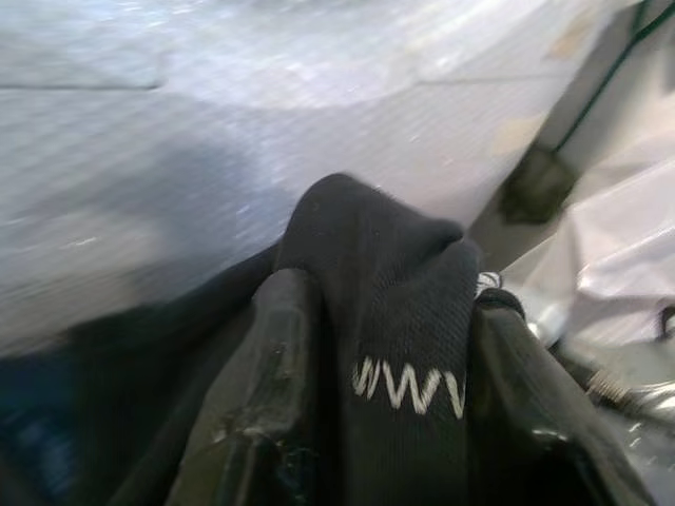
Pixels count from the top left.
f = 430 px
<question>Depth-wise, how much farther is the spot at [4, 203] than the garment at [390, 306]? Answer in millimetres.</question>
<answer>approx. 100 millimetres</answer>
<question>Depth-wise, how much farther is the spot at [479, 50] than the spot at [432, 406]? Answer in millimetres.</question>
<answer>approx. 198 millimetres</answer>
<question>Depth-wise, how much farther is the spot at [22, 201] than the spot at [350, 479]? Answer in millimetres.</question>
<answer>approx. 111 millimetres</answer>
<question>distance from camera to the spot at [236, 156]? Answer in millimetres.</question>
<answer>approx. 217 millimetres</answer>
